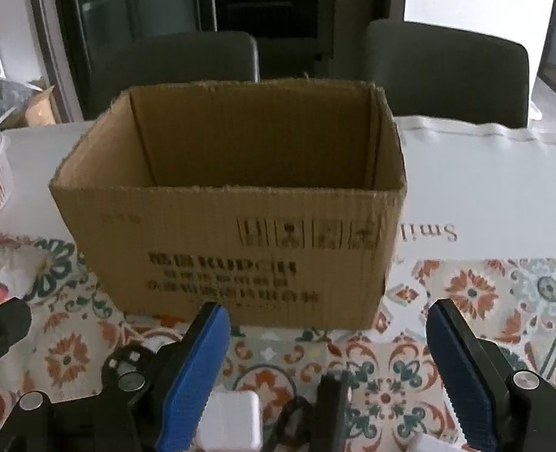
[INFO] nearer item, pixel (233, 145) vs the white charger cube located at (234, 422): white charger cube located at (234, 422)
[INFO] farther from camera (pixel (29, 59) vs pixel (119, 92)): pixel (29, 59)
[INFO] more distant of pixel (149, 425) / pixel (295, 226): pixel (295, 226)
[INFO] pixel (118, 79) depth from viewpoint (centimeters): 64
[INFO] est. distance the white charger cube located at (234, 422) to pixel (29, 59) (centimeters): 188
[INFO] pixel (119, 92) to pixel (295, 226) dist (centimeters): 60
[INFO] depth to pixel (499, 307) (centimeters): 30
